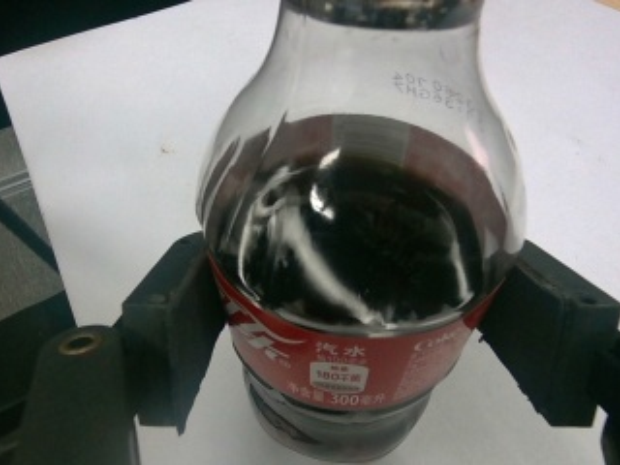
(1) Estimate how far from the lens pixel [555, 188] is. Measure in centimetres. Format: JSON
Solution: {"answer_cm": 24.6}
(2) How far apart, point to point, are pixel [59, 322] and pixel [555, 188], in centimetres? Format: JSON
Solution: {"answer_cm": 34.2}
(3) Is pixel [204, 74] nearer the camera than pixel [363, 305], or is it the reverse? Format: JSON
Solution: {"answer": "pixel [363, 305]"}
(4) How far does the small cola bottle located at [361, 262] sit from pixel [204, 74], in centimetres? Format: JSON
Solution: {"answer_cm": 32.2}
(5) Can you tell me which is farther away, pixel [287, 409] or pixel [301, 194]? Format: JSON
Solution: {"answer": "pixel [287, 409]"}
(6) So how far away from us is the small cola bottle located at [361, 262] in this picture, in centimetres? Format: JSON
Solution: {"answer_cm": 6.5}
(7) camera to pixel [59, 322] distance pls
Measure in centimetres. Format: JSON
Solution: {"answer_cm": 30.2}
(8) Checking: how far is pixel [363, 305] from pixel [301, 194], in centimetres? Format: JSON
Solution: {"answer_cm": 2.0}
